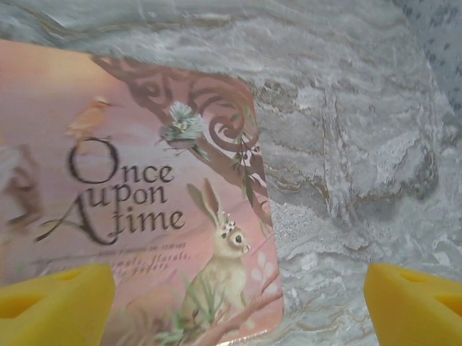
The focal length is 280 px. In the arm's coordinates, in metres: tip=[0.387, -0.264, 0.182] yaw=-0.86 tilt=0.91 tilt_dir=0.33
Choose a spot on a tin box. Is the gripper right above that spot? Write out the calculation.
Tin box: pixel (131, 195)
Going straight down, the gripper lands at: (180, 281)
Gap right in the image ≈ -0.032 m
Gap up in the image ≈ 0.045 m
Image right, in the arm's axes = (cos(yaw), sin(yaw)) = (cos(-0.86), sin(-0.86)) = (0.652, -0.758)
Image up, in the arm's axes = (-sin(yaw), cos(yaw)) = (0.758, 0.652)
Move = gap right × image right + gap up × image up = -0.032 × (0.652, -0.758) + 0.045 × (0.758, 0.652) = (0.013, 0.054) m
Target = tip + move = (0.387, -0.264) + (0.013, 0.054) = (0.400, -0.210) m
Distance to move = √(0.013² + 0.054²) = 0.056 m
Lined up (within 0.02 m)? 0.056 ≥ 0.02, so no
